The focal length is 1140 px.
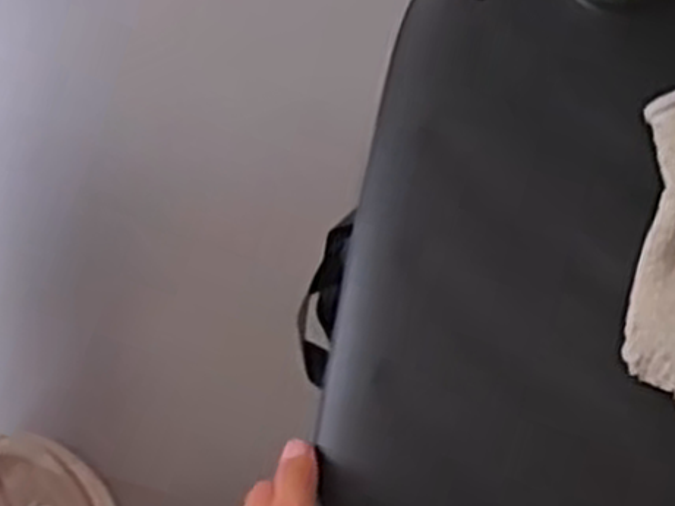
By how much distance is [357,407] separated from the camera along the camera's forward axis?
60.8 cm

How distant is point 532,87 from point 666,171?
0.102 m

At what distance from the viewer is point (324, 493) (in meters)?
0.605

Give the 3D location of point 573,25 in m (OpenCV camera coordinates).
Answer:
(0.137, -0.132, 0.644)

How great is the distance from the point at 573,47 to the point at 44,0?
0.597 meters

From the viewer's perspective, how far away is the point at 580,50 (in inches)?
25.23

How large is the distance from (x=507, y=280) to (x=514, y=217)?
3.5 centimetres

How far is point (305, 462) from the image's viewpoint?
0.595 meters

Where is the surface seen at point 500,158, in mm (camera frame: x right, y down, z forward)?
(90, -52, 626)

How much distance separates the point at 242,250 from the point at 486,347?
572 millimetres

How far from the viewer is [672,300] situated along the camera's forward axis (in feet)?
1.851

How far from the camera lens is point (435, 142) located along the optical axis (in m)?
0.619

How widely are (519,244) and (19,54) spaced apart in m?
0.609

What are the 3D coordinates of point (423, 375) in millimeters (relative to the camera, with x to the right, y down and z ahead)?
(46, 65, 610)

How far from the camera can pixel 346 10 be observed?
1184mm

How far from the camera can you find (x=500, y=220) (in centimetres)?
62.5

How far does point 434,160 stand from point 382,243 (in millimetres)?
54

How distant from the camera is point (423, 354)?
0.611m
